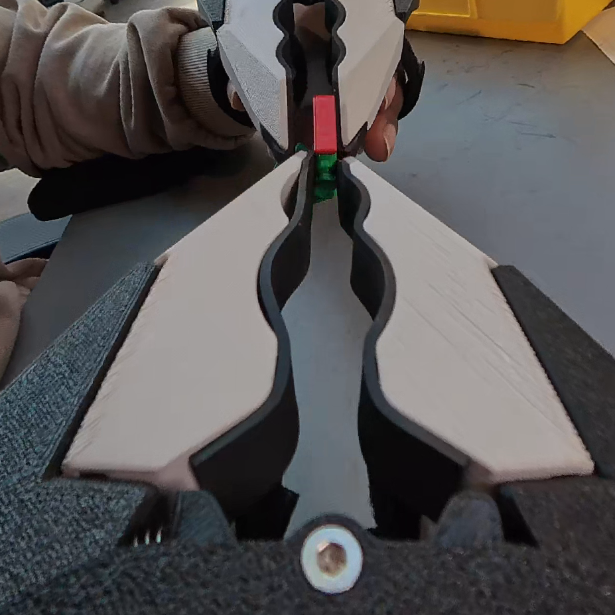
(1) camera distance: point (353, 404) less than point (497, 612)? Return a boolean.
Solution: False
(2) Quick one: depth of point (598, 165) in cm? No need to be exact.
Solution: 26 cm.
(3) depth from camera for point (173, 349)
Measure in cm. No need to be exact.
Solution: 8 cm.
